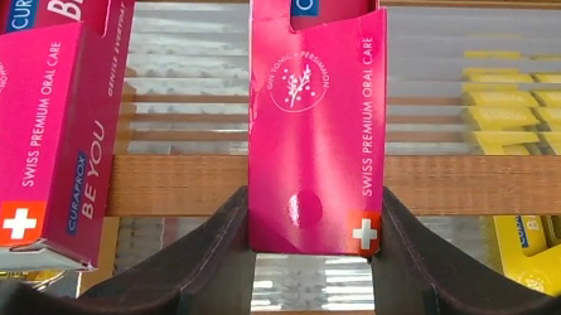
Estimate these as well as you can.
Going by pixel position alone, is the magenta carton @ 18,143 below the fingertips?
no
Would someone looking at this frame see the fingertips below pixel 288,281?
no
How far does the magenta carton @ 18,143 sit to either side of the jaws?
2.8 inches left
